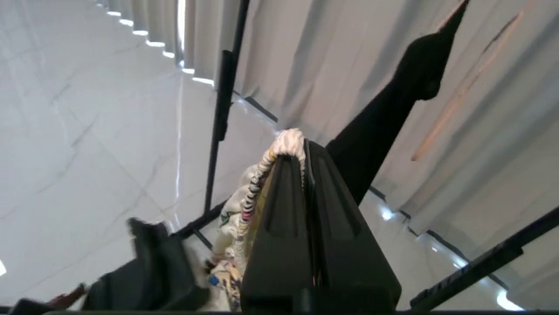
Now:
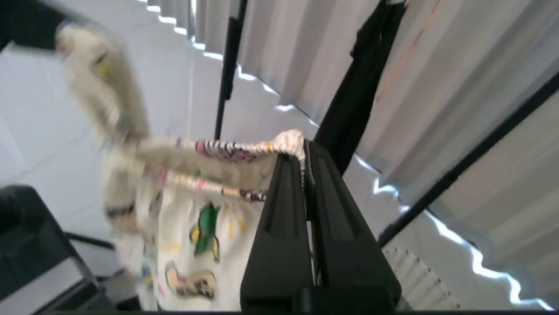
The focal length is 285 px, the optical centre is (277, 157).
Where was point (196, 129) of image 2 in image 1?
[189, 164]
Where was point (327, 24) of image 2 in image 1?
[325, 45]
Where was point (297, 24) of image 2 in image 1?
[292, 46]
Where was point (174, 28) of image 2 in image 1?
[162, 52]
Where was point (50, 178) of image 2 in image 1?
[20, 236]
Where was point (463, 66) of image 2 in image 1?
[479, 88]
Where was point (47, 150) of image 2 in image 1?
[18, 200]
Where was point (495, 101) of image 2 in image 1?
[517, 124]
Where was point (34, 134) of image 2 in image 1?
out of view
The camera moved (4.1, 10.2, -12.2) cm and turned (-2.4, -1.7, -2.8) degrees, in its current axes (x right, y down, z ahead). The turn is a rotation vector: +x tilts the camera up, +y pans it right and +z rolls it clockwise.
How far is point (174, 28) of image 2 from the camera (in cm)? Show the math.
In image 1: (162, 52)
Lens distortion: small
Without the rotation = (162, 52) rotated by (2.4, 1.7, 2.8) degrees = (175, 34)
Disparity in y = 34 − 28 = 6 px, too small to triangulate
Depth by eye ≈ 219.4 cm
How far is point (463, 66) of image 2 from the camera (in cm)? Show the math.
In image 1: (479, 88)
Lens distortion: small
Without the rotation = (479, 88) rotated by (2.4, 1.7, 2.8) degrees = (498, 84)
Disparity in x = 498 − 463 = 35 px
Pixels from centre = 498 − 277 = 221 px
Depth = (focal length × move right − pixels from centre × move ahead) ÷ disparity = (285 × 4.1 − 221 × (-12.2)) ÷ 35 = (1168.5 − (-2696.2)) ÷ 35 = 3864.7 ÷ 35 = 110.4 cm
